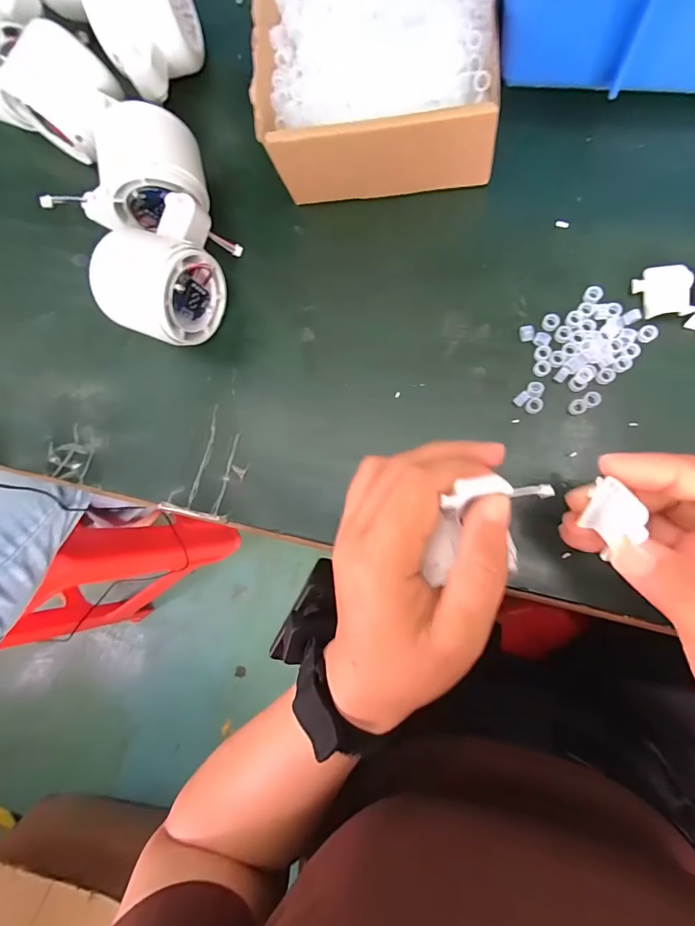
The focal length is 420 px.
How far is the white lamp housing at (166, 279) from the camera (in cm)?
25.7
